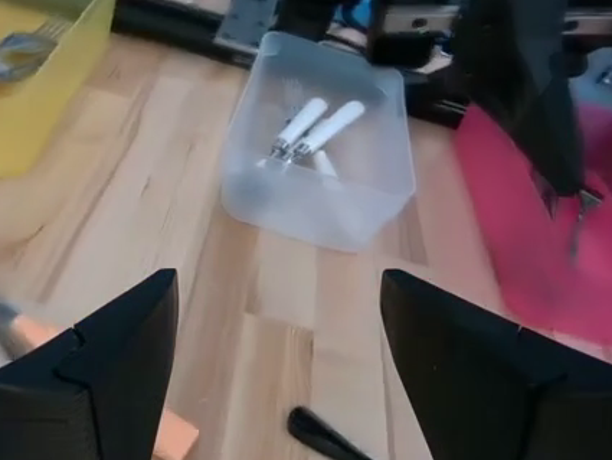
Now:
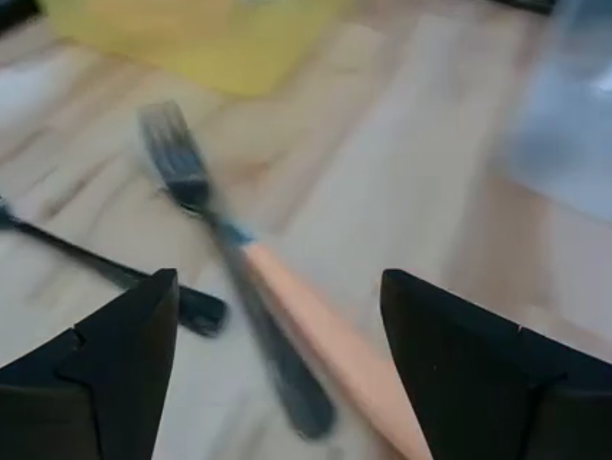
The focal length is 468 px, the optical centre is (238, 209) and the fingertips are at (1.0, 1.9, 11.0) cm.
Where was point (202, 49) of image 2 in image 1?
out of view
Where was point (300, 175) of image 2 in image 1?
[59, 244]
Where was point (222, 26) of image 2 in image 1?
out of view
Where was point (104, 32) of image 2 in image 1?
out of view
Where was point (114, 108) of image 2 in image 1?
out of view
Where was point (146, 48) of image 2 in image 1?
out of view
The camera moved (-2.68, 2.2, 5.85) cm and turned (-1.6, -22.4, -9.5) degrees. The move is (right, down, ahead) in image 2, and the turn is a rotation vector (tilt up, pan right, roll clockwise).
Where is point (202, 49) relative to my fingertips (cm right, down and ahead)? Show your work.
Match in image 1: out of view, so can't triangulate
Estimated depth ≈ 27.6 cm
Right of the camera = (x − centre x) × depth / focal length = (202 − 238) × 27.6 / 468 = -2.1 cm
Down from the camera = (y − centre y) × depth / focal length = (49 − 209) × 27.6 / 468 = -9.4 cm
From the fingertips = (right, down, depth) − fingertips = (-2.1, -9.4, 27.6) − (1.0, 1.9, 11.0) = (-3.1, -11.3, 16.6) cm
Between the fingers? no
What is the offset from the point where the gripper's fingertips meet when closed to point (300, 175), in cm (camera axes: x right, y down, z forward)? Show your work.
Match in image 1: (59, 244)
Lens distortion: small
With the camera's turn undone = (59, 244) rotated by (1.6, 22.4, 9.5) degrees = (247, 216)
Parallax in x = 247 − 300 = -53 px
Pixels from centre = 247 − 238 = 9 px
Depth = (focal length × move right − pixels from centre × move ahead) / parallax = (468 × (-2.68) − 9 × 5.85) / (-53) = (-1254.24 − 52.65) / (-53) = -1306.89 / (-53) = 24.7 cm
Right of the camera = (x − centre x) × depth / focal length = (300 − 238) × 24.7 / 468 = 3.3 cm
Down from the camera = (y − centre y) × depth / focal length = (175 − 209) × 24.7 / 468 = -1.8 cm
From the fingertips = (right, down, depth) − fingertips = (3.3, -1.8, 24.7) − (1.0, 1.9, 11.0) = (2.3, -3.7, 13.7) cm
Between the fingers? no
